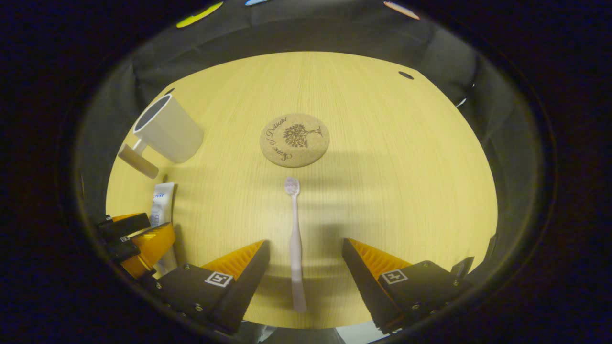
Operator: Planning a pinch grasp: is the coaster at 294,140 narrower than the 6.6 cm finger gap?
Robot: no
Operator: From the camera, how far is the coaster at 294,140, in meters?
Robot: That's 0.21 m.
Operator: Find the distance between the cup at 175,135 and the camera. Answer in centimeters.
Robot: Around 15 cm.
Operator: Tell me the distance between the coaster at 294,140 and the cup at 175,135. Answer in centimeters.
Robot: 17 cm
